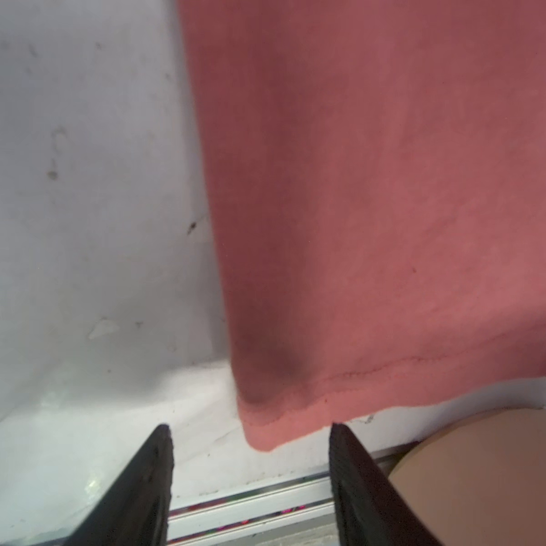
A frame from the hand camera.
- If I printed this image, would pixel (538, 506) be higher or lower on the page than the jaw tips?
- Lower.
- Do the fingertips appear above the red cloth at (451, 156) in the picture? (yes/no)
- No.
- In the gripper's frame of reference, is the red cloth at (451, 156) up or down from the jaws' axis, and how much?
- 7.7cm up.
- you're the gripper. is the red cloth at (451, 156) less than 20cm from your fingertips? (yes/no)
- Yes.
